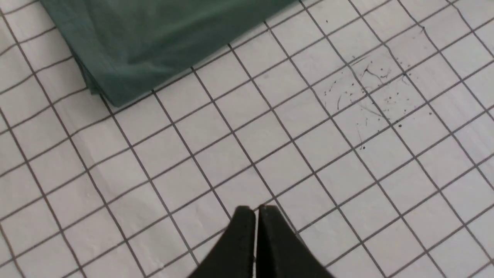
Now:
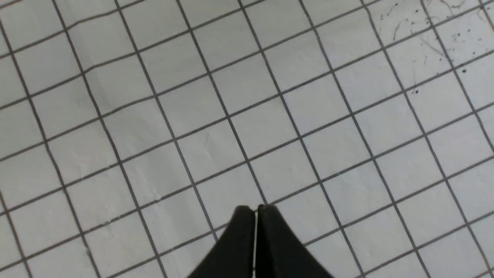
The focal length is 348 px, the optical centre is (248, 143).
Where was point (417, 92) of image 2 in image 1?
[364, 148]
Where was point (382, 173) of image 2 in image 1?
[347, 218]
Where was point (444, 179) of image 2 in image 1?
[400, 216]
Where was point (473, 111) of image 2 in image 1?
[413, 157]
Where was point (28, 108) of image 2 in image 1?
[44, 205]
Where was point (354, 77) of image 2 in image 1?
[311, 142]
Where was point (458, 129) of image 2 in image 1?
[403, 173]
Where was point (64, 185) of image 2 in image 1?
[80, 266]
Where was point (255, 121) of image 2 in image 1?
[235, 189]
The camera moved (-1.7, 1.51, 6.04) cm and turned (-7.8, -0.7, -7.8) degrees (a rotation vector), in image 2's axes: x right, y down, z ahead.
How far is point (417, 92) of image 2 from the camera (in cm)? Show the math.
In image 1: (364, 148)
Lens distortion: small
Corrected for the turn = (364, 148) rotated by (7.8, 0.7, 7.8) degrees = (371, 117)
Disparity in x = 371 − 417 = -46 px
Pixels from centre = 371 − 248 = 123 px
Depth = (focal length × move right − pixels from centre × move ahead) ÷ disparity = (348 × (-1.7) − 123 × 6.04) ÷ (-46) = (-591.6 − 742.92) ÷ (-46) = -1334.52 ÷ (-46) = 29.0 cm
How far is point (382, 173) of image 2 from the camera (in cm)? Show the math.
In image 1: (347, 218)
Lens distortion: small
Corrected for the turn = (347, 218) rotated by (7.8, 0.7, 7.8) degrees = (342, 183)
Disparity in x = 342 − 382 = -40 px
Pixels from centre = 342 − 248 = 94 px
Depth = (focal length × move right − pixels from centre × move ahead) ÷ disparity = (348 × (-1.7) − 94 × 6.04) ÷ (-40) = (-591.6 − 567.76) ÷ (-40) = -1159.36 ÷ (-40) = 29.0 cm
